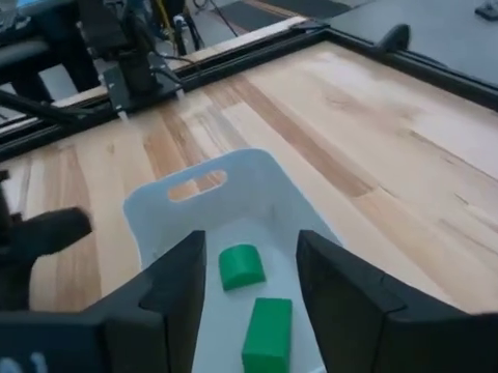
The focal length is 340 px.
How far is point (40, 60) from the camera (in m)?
0.865
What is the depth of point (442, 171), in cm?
34.3
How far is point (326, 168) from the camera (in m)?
0.385
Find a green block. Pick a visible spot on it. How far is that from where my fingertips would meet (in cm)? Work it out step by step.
Where the fingertips would meet: pixel (252, 245), depth ~ 10.9 cm
Green block: pixel (265, 353), depth ~ 22.9 cm
Ahead = object depth - fingertip depth = 22.9 - 10.9 = 12.0 cm
Right of the fingertips ~ 2.1 cm
Down from the fingertips ~ 9.6 cm
Distance = sqrt(ahead**2 + right**2 + down**2) = sqrt(12.0**2 + 2.1**2 + 9.6**2) = 15.5 cm
